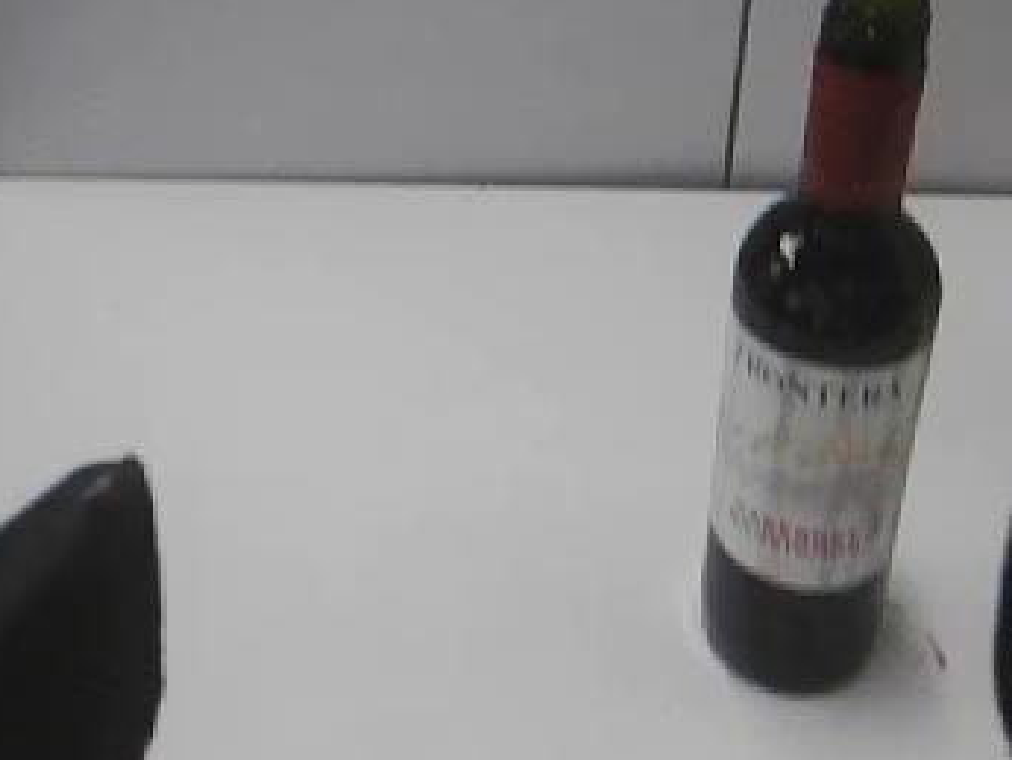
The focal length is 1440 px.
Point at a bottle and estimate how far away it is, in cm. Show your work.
Position in the image: (840, 274)
Opposite edges: (733, 316), (927, 348)
Apparent size = sqrt((927 - 733)^2 + (348 - 316)^2) = 197 px
Real size ≈ 5.6 cm
Depth = focal length * real size / apparent size = 1440 * 5.6 / 197 = 40.9 cm
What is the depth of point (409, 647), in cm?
50.4
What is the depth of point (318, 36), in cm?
73.8
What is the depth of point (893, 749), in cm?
47.1
